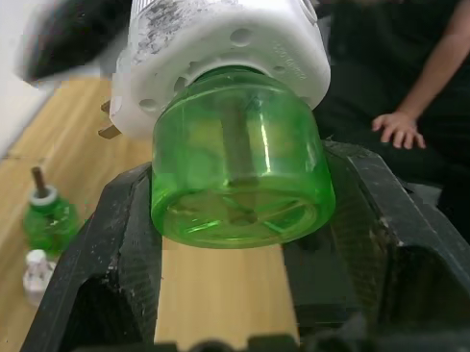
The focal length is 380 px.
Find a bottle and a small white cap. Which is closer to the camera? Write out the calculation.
Bottle: pixel (236, 167), depth ≈ 7.5 cm
Small white cap: pixel (37, 272), depth ≈ 27.8 cm
Compare the depths: 7.5 < 27.8
Answer: bottle
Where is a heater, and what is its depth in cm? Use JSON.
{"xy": [222, 16], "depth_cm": 8.7}
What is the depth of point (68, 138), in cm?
44.3
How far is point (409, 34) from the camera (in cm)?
89.5
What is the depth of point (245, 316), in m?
0.275
